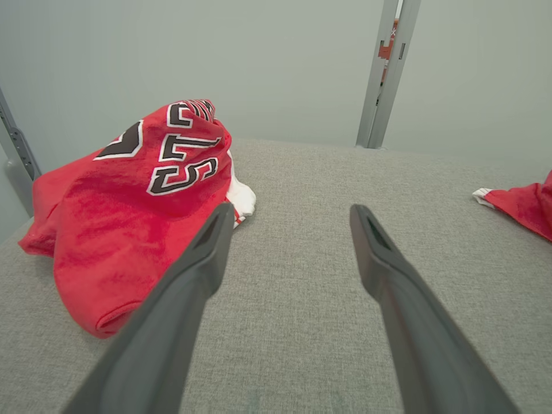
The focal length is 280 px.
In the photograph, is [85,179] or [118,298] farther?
[85,179]

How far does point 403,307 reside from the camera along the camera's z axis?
66 mm

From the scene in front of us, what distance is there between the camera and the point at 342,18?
0.593 metres

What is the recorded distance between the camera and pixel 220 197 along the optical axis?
0.880 ft

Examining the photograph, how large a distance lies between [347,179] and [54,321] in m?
0.307

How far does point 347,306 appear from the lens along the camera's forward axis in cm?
20.7

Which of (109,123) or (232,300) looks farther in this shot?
(109,123)

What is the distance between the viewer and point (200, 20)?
0.613 meters

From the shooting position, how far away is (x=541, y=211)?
0.266m

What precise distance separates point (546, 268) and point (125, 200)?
36.0cm

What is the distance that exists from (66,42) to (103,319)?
0.796m

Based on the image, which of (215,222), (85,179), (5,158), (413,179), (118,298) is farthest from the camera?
(5,158)

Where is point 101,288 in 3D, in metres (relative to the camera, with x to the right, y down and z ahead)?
(-0.101, 0.048, 0.164)

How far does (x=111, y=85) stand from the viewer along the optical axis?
2.327ft

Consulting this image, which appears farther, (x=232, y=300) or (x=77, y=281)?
(x=232, y=300)

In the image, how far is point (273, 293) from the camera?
214 mm

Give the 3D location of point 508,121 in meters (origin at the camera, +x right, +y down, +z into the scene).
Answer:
(0.601, -0.221, 0.688)

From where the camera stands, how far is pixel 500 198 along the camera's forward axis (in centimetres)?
30.1

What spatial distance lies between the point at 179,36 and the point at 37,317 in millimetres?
648

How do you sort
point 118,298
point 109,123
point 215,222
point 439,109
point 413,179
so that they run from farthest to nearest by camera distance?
point 109,123
point 439,109
point 413,179
point 118,298
point 215,222

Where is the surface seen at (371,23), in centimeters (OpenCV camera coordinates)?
(21.1, -40.6, 59.3)

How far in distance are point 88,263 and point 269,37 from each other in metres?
0.624

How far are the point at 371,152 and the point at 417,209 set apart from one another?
15.6cm
